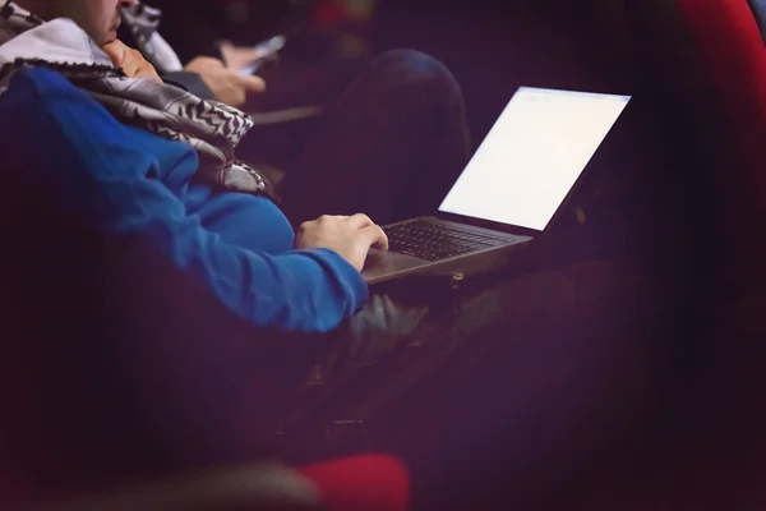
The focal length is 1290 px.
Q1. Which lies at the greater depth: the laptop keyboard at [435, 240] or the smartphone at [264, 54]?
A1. the smartphone

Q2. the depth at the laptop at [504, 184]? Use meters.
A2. approximately 1.524 meters

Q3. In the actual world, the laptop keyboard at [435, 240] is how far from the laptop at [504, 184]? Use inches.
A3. approximately 5.7 inches

